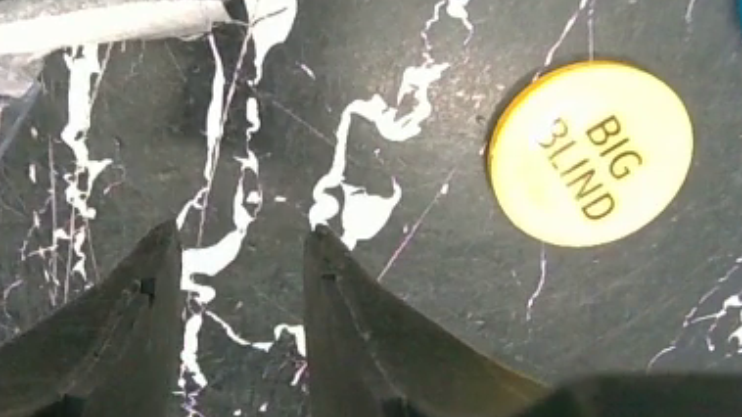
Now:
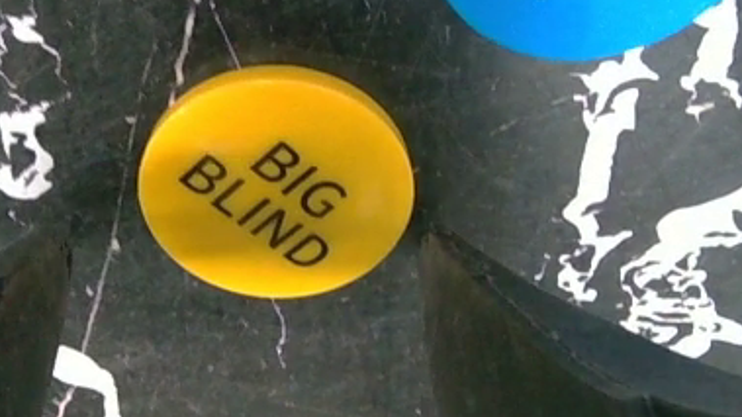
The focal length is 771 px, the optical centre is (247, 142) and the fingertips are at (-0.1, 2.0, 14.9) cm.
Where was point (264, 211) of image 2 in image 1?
[582, 168]
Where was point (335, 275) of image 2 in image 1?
[610, 231]
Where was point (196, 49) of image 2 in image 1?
[567, 42]
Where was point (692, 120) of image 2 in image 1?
out of view
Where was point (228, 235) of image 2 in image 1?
[548, 185]
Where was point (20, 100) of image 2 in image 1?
[428, 59]
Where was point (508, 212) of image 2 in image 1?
[733, 201]
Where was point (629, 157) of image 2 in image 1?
out of view
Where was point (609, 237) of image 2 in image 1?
out of view
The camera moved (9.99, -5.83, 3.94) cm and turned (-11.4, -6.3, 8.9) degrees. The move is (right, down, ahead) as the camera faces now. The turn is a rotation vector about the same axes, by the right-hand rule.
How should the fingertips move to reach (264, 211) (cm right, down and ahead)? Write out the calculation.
Match in image 1: (582, 168)
Lens distortion: small
Corrected for the turn = (582, 168) rotated by (11.4, 6.3, -8.9) degrees = (684, -53)
Shift in x = 684 - 264 = 420 px
Pixels from centre = 684 - 247 = 437 px
Depth = (focal length × move right - pixels from centre × move ahead) / shift = (771 × 9.99 - 437 × 3.94) / 420 = (7702.29 - 1721.78) / 420 = 5980.51 / 420 = 14.2 cm
Right of the camera = (x - centre x) × depth / focal length = (264 - 247) × 14.2 / 771 = 0.3 cm
Down from the camera = (y - centre y) × depth / focal length = (211 - 142) × 14.2 / 771 = 1.3 cm
Offset = (right, down, depth) - fingertips = (0.3, 1.3, 14.2) - (-0.1, 2.0, 14.9) = (0.4, -0.7, -0.7) cm
Between the fingers? maybe
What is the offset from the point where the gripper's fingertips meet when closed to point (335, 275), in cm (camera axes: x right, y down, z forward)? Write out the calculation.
Match in image 1: (610, 231)
Lens distortion: small
Corrected for the turn = (610, 231) rotated by (11.4, 6.3, -8.9) degrees = (719, 10)
Shift in x = 719 - 335 = 384 px
Pixels from centre = 719 - 247 = 472 px
Depth = (focal length × move right - pixels from centre × move ahead) / shift = (771 × 9.99 - 472 × 3.94) / 384 = (7702.29 - 1859.68) / 384 = 5842.61 / 384 = 15.2 cm
Right of the camera = (x - centre x) × depth / focal length = (335 - 247) × 15.2 / 771 = 1.7 cm
Down from the camera = (y - centre y) × depth / focal length = (275 - 142) × 15.2 / 771 = 2.6 cm
Offset = (right, down, depth) - fingertips = (1.7, 2.6, 15.2) - (-0.1, 2.0, 14.9) = (1.8, 0.6, 0.3) cm
Between the fingers? yes
